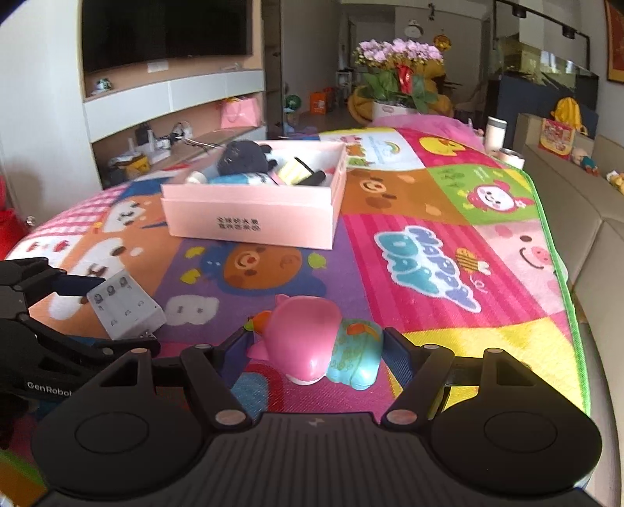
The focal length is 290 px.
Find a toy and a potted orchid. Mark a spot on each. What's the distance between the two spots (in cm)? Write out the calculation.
Toy: pixel (306, 338), depth ≈ 11.4 cm
Potted orchid: pixel (395, 80), depth ≈ 108.4 cm
Gap across the image ≈ 92.2 cm
Depth gap = 108.4 - 11.4 = 97.0 cm
Distance = √(gap across the image² + depth gap²) = √(92.2² + 97.0²) = 133.8 cm
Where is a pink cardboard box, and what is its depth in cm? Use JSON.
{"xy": [245, 213], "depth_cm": 29.0}
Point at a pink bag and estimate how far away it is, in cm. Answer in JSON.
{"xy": [239, 111], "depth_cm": 206.3}
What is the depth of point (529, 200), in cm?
42.2
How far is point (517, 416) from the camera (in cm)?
4.8
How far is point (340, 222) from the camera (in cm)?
34.8
